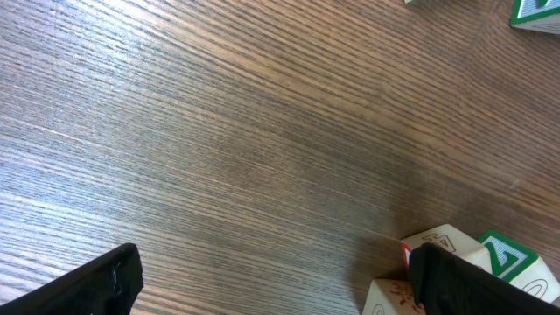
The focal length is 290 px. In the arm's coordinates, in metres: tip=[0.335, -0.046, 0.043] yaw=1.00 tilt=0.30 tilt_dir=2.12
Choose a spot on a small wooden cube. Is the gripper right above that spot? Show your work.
Small wooden cube: at (389, 301)
Going straight down, the gripper lands at: (265, 202)
Gap right in the image ≈ 0.063 m
Gap up in the image ≈ -0.050 m
Image right, in the arm's axes = (cos(yaw), sin(yaw)) = (cos(1.00), sin(1.00)) = (0.540, 0.841)
Image up, in the arm's axes = (-sin(yaw), cos(yaw)) = (-0.841, 0.540)
Move = gap right × image right + gap up × image up = 0.063 × (0.540, 0.841) + (-0.050) × (-0.841, 0.540) = (0.076, 0.026) m
Target = tip + move = (0.335, -0.046) + (0.076, 0.026) = (0.411, -0.020) m
Distance to move = √(0.076² + 0.026²) = 0.080 m
Lined up (within 0.02 m)? 0.080 ≥ 0.02, so no
